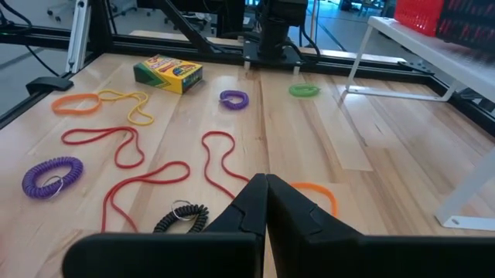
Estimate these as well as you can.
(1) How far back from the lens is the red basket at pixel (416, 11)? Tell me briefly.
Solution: Maybe 35.7 cm.
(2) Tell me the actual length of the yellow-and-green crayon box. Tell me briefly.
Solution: About 10.9 cm.
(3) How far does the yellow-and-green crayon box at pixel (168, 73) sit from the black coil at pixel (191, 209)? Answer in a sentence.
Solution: The distance is about 26.8 cm.
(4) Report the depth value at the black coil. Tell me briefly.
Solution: Maybe 23.2 cm.
